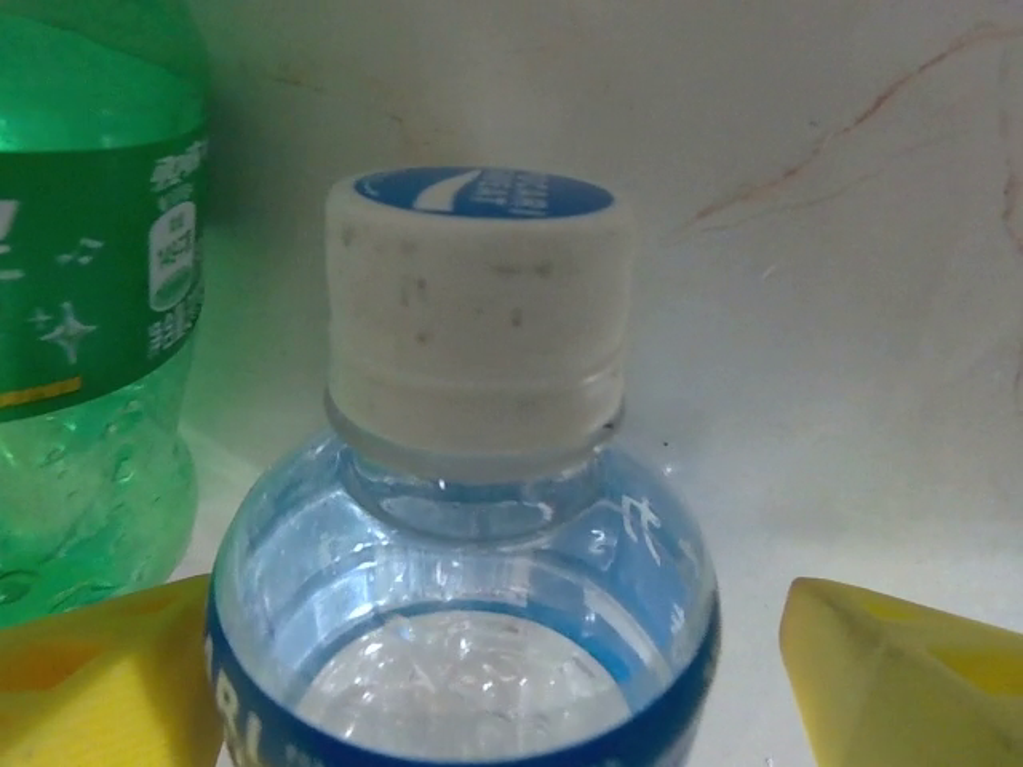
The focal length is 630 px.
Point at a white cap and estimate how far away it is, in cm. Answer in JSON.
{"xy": [477, 280], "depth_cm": 7.7}
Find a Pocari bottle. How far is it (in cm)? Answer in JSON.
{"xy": [459, 582], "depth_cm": 8.2}
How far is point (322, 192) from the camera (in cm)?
9.7
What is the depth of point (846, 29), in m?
0.071
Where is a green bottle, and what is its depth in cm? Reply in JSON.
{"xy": [119, 248], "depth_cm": 7.0}
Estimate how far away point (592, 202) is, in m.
0.082
